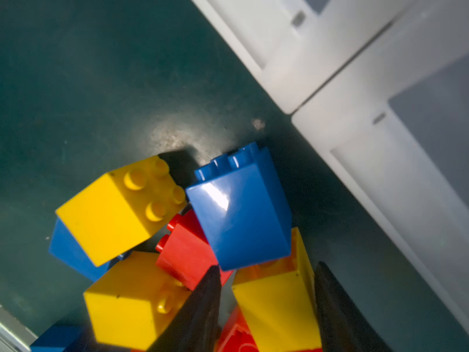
Suppose the blue lego seen at x=237, y=197 and the yellow lego seen at x=114, y=215 swapped spots. In the image, which side of the blue lego seen at x=237, y=197 would the yellow lego seen at x=114, y=215 then be on: right or left?
A) left B) right
B
If x runs from the photo's left edge rightward, is the blue lego seen at x=237, y=197's x minus the yellow lego seen at x=114, y=215's x negative?
A) no B) yes
A
In the camera image, if the gripper moves a little to the left, is it moving away from or toward the yellow brick seen at x=136, y=298?
A) away from B) toward
B
Suppose the yellow brick seen at x=136, y=298 gets nudged to the right in the picture; would it end up more centred?
A) yes B) no
A
